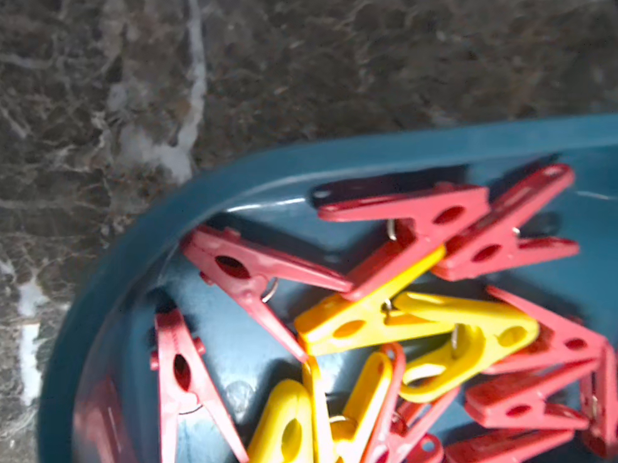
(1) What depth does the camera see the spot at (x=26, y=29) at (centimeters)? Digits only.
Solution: 10.6
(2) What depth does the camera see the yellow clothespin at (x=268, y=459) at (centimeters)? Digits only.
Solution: 13.6
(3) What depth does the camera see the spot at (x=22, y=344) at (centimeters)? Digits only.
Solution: 11.8
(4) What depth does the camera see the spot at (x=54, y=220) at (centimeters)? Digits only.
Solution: 11.6
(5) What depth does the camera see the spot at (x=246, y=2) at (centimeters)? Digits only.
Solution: 12.4
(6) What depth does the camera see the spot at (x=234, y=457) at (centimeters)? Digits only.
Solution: 14.3
